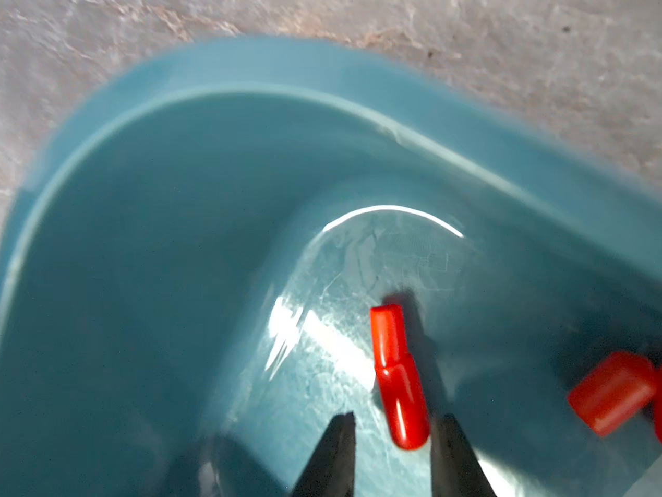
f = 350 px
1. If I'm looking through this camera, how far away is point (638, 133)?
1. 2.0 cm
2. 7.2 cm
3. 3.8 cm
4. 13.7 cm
2
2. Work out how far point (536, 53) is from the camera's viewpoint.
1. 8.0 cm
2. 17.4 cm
1
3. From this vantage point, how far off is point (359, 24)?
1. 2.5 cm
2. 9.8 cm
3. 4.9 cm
2
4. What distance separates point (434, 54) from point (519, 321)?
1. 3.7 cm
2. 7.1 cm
2
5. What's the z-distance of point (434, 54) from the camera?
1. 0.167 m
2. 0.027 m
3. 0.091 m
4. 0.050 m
3
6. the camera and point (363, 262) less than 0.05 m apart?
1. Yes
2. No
2
